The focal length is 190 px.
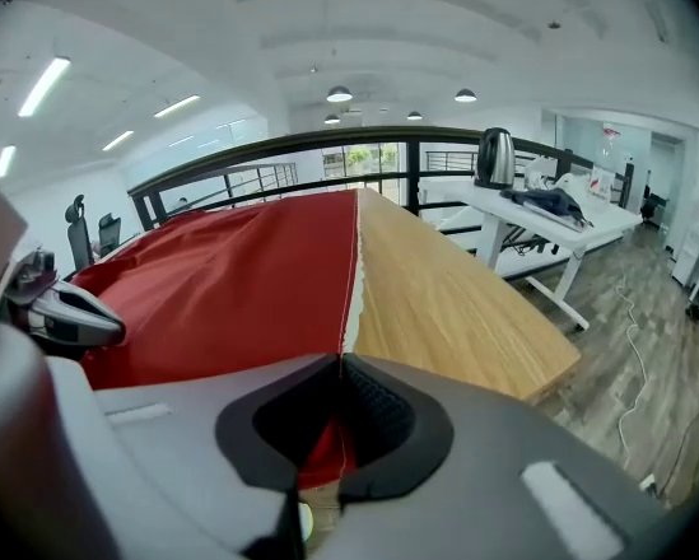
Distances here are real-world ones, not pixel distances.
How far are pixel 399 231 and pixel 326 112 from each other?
7.248 m

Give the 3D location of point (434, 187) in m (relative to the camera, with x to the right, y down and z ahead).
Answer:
(0.324, -0.341, 0.641)

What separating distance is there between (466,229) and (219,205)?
1434mm

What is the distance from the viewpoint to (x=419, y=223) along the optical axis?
1.182ft

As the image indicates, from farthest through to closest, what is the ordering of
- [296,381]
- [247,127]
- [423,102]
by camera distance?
[423,102]
[247,127]
[296,381]

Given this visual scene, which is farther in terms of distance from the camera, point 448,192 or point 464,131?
point 464,131

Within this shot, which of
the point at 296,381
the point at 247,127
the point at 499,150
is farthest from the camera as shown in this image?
the point at 247,127

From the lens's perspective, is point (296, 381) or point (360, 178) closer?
point (296, 381)

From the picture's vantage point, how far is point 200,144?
3.609 metres

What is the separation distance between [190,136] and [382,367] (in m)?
6.669

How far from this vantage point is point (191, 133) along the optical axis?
11.034 ft

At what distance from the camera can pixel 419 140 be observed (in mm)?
764

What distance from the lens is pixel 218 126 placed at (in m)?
3.489

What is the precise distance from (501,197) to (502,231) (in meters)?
0.107

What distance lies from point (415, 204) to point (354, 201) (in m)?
0.590

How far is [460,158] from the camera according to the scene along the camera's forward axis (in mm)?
5125

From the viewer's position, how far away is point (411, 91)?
423.7 cm

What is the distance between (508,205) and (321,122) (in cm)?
727.9

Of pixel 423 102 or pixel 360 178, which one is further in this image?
pixel 423 102

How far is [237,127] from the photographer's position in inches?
143.47

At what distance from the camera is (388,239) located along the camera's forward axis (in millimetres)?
303

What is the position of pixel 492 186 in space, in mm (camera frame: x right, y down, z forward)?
(518, -325, 556)

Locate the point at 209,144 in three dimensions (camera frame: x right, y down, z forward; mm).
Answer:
(-3761, -3571, 3680)
